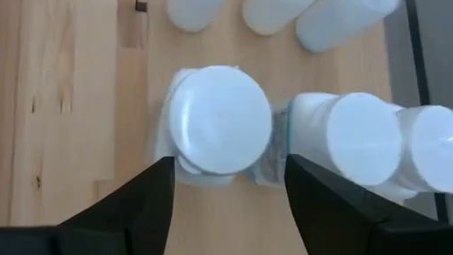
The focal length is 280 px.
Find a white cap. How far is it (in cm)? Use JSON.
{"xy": [438, 164], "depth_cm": 12.7}
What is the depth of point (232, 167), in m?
0.106
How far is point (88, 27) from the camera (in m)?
0.318
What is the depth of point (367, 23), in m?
0.174
